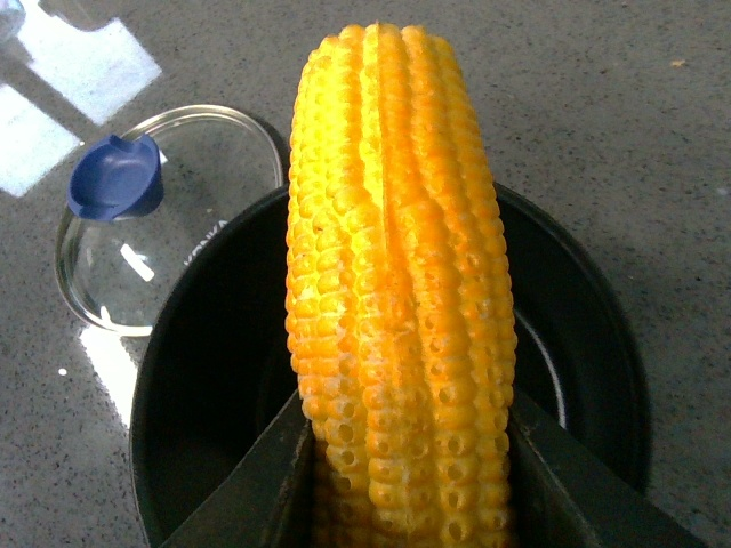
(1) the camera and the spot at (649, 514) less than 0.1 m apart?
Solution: yes
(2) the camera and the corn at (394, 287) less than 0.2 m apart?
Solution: yes
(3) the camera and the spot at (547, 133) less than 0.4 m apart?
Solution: yes
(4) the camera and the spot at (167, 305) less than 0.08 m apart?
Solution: no
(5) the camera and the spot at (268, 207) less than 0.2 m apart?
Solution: yes
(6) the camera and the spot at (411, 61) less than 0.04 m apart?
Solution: no
